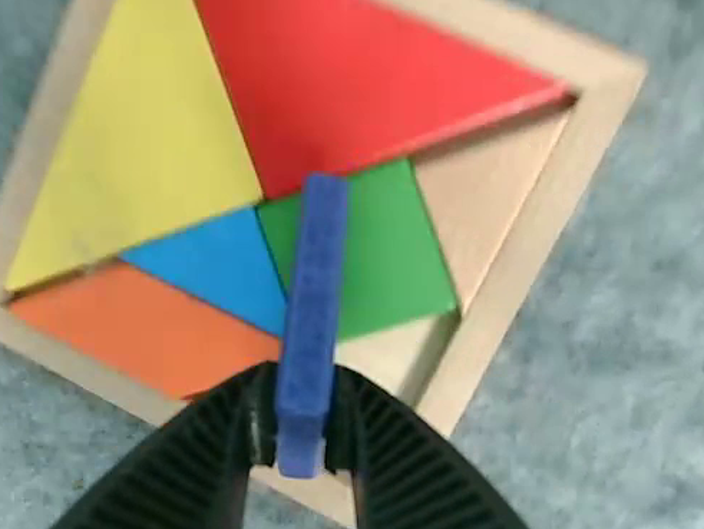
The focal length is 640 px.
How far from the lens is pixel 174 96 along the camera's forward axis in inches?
5.63

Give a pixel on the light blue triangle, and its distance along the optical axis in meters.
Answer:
[210, 270], 0.147 meters

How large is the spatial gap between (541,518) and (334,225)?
0.088 meters

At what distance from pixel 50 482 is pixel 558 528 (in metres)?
0.129

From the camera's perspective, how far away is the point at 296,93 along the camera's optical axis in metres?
0.139

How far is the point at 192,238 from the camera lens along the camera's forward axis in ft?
0.480

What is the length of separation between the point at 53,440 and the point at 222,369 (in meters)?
0.056

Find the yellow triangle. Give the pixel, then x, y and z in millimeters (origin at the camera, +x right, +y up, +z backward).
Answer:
[138,148], at (-48, 26, -145)

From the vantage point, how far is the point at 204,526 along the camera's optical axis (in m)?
0.086

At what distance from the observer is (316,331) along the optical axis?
0.378 feet

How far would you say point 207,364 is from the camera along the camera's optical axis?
15.0 cm

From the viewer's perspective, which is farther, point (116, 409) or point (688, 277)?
point (116, 409)

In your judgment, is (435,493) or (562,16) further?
(562,16)

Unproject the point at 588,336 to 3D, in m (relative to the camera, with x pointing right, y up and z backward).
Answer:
(0.053, -0.016, -0.147)

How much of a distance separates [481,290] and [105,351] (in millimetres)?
89

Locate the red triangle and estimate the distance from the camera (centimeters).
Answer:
[339,62], 13.8 centimeters

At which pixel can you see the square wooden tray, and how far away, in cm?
[590,119], 13.4 cm

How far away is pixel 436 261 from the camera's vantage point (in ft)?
0.456

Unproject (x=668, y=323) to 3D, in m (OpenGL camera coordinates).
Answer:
(0.070, -0.013, -0.144)

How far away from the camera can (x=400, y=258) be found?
140mm

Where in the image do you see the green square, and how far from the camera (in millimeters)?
[382, 248], 140 millimeters

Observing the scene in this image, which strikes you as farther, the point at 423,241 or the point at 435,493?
the point at 423,241
